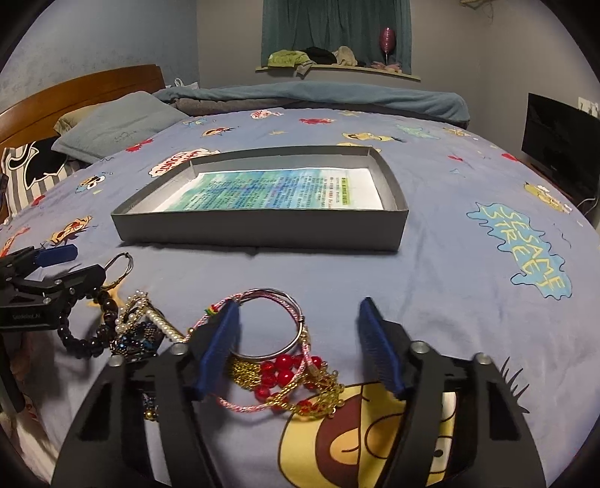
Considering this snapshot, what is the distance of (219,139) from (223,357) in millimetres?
615

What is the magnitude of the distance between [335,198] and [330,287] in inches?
5.14

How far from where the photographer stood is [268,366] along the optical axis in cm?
10.8

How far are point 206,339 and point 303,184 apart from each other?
238 mm

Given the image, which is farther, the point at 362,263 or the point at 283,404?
the point at 362,263

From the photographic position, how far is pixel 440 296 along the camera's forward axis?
0.13 meters

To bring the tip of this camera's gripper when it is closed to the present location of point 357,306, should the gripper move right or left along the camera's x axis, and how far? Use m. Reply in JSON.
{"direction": "right", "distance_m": 0.035}

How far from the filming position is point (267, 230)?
17.6 centimetres

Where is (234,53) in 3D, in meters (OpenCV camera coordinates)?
(-0.633, -1.958, 1.674)

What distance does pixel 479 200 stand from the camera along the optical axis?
0.24m

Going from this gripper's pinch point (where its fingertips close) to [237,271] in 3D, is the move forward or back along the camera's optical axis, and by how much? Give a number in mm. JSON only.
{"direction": "forward", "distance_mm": 38}

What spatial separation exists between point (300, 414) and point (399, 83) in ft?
8.21

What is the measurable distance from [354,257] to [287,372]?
9.8 centimetres

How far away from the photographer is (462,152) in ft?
1.46

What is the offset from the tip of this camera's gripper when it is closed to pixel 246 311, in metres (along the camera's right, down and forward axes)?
(-0.033, 0.004, 0.008)

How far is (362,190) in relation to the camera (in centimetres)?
25.8

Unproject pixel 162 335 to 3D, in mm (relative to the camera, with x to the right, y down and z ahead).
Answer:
(-89, 59, 126)

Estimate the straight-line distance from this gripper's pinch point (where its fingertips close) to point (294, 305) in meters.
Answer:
0.008

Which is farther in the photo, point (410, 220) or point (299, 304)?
point (410, 220)

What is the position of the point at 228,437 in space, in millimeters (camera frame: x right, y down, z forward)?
(-34, 95, 81)

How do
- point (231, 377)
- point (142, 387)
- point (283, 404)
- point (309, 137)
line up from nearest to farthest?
point (142, 387) < point (283, 404) < point (231, 377) < point (309, 137)

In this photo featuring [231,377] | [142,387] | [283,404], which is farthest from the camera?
[231,377]

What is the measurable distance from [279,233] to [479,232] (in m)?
0.20

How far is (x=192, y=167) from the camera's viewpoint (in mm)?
345

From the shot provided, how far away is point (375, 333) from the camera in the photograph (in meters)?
0.09

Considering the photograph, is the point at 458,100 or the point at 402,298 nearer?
the point at 402,298

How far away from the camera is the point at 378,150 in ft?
1.31
